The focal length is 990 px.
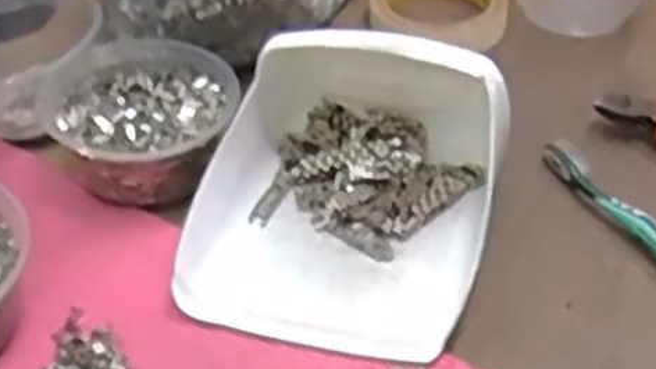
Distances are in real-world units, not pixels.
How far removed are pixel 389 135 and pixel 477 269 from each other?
0.372ft

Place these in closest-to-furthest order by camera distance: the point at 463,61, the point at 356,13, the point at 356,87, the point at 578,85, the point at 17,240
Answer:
the point at 17,240, the point at 463,61, the point at 356,87, the point at 578,85, the point at 356,13

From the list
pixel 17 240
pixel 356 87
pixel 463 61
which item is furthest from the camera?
pixel 356 87

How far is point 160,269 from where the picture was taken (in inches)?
21.23

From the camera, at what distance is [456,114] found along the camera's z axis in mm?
578

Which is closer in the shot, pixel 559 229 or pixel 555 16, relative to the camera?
pixel 559 229

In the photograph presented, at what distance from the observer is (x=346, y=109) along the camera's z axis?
2.006 ft

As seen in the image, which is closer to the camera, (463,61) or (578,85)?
(463,61)

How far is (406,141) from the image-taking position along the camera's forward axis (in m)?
0.583

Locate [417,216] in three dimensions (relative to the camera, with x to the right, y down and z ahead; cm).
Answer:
(5.0, 1.8, 54.9)

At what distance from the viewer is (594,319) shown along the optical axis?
0.513 metres

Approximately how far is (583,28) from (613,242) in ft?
0.714

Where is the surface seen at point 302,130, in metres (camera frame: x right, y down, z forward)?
(-0.016, -0.033, 0.605)

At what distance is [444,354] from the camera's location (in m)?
0.481

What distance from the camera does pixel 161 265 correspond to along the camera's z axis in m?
0.542

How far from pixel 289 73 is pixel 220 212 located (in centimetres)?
11.0

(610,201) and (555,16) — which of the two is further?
(555,16)

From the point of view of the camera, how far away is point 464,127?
0.579m

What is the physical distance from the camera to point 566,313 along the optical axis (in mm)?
515

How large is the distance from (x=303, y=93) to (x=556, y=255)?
0.183 metres

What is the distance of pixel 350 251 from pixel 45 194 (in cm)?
18.6

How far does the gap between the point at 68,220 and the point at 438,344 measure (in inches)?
8.91

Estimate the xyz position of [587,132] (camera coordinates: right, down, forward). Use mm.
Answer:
(162, -32, 618)
